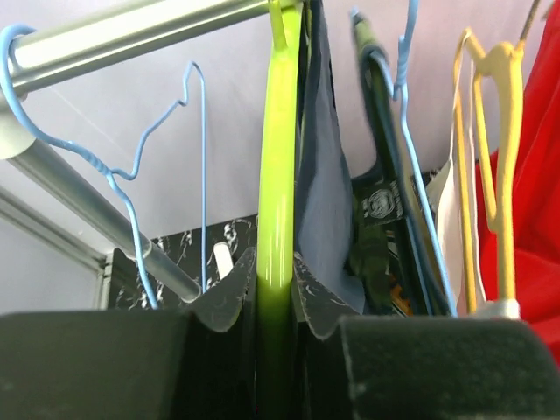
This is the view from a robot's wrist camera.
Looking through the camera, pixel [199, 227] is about 75.7 centimetres away.
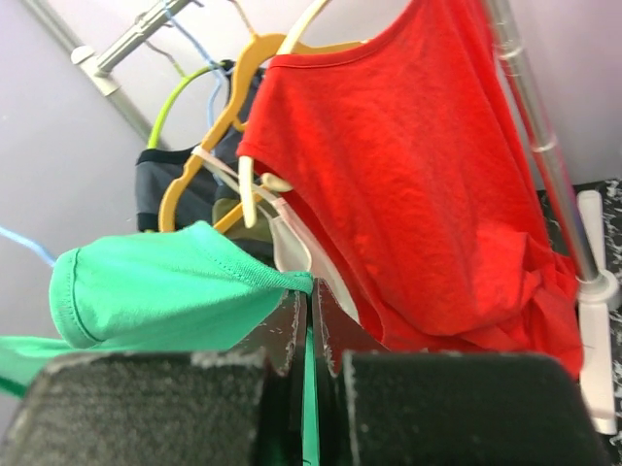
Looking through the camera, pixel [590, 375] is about 41.8 centimetres away.
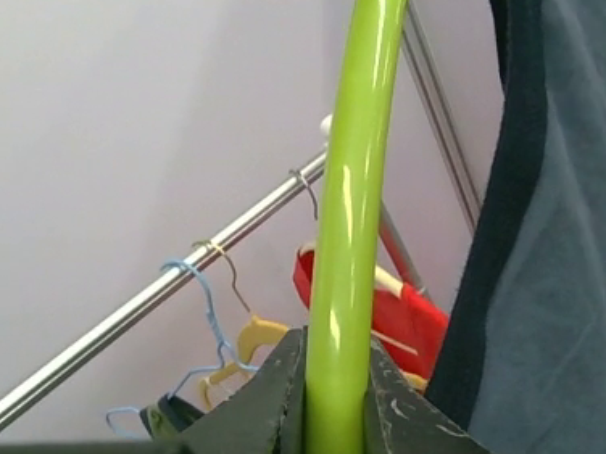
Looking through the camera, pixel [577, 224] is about 17.1 centimetres away.
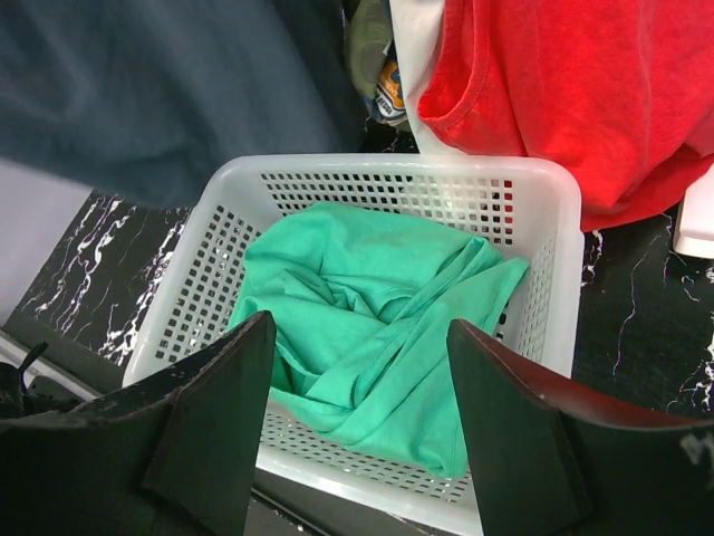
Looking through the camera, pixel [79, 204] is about 69.8 centimetres away.
